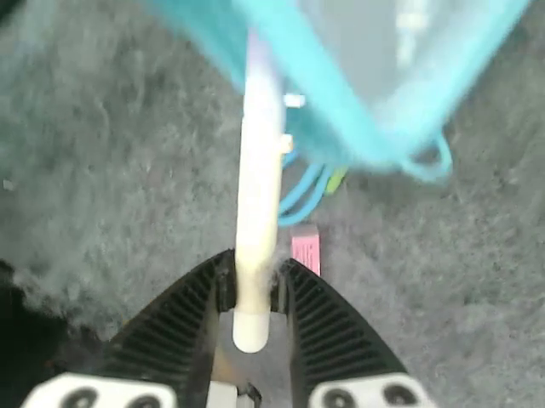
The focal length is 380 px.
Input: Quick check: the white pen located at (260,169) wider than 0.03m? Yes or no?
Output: No.
